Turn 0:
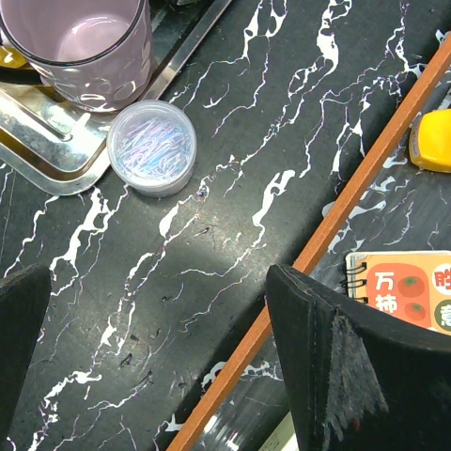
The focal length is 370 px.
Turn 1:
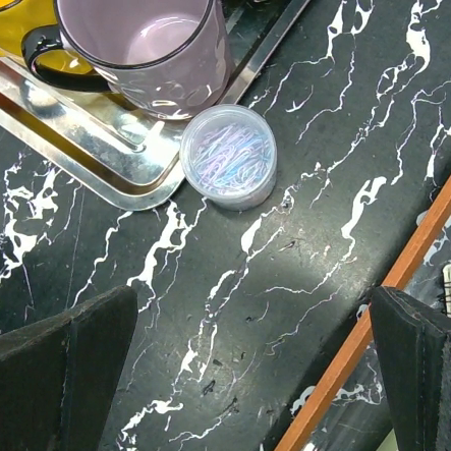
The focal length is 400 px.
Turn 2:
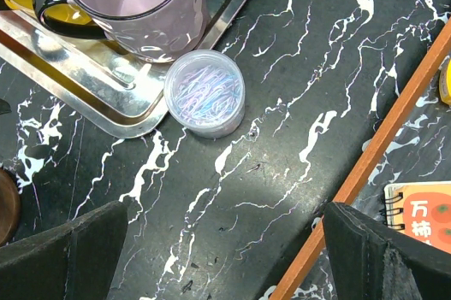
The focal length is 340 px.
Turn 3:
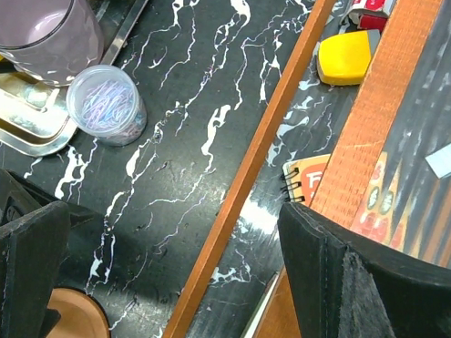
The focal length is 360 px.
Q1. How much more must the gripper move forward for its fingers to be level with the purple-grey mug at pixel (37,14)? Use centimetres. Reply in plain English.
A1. 25 cm forward.

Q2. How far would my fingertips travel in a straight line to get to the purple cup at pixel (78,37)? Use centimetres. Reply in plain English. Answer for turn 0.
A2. roughly 23 cm

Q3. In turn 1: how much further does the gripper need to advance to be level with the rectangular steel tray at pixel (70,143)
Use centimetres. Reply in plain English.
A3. The rectangular steel tray at pixel (70,143): 17 cm.

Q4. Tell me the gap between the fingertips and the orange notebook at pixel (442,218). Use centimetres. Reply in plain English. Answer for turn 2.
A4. approx 20 cm

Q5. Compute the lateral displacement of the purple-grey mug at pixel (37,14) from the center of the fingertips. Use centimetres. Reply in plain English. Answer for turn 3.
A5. Close to 14 cm to the left.

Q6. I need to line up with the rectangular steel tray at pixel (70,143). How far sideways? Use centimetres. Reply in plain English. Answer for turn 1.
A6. Just about 14 cm to the left.

